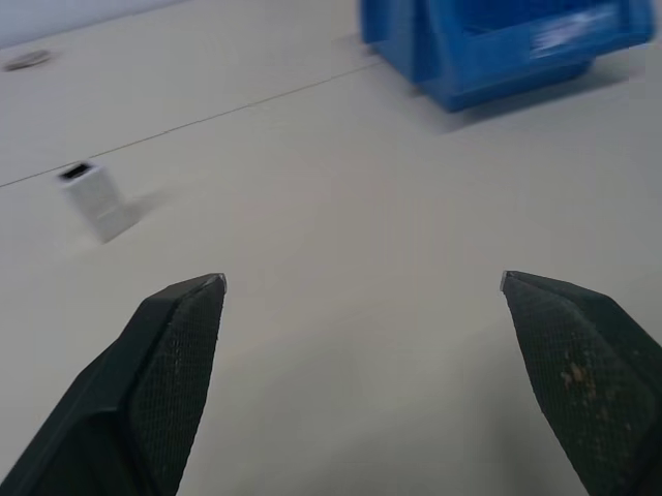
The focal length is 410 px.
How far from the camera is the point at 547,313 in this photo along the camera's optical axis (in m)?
0.081

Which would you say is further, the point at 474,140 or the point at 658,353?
the point at 474,140

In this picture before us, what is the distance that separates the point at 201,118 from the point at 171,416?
24.2 centimetres

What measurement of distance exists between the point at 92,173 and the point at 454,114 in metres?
0.192

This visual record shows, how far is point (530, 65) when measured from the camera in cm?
20.2

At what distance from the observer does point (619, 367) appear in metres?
0.062

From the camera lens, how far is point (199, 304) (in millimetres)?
85

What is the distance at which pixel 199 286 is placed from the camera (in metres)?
0.088

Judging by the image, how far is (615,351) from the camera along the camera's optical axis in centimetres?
6.3

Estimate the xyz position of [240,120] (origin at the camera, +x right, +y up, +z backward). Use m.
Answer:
(-0.058, 0.084, -0.263)

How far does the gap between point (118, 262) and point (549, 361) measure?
0.577 feet

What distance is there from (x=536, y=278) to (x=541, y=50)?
0.164 m

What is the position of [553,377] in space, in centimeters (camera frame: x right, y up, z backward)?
(4.3, -2.5, -7.8)

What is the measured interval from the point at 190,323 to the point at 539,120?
0.716ft

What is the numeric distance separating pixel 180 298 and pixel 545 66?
0.698ft

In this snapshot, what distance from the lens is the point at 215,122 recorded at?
0.265m

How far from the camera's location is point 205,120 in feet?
0.883

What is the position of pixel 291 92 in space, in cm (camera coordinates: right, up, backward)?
(-2.8, 10.9, -28.1)

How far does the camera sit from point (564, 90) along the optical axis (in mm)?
238

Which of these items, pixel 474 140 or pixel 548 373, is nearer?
pixel 548 373

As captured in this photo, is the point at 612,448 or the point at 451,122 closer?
the point at 612,448
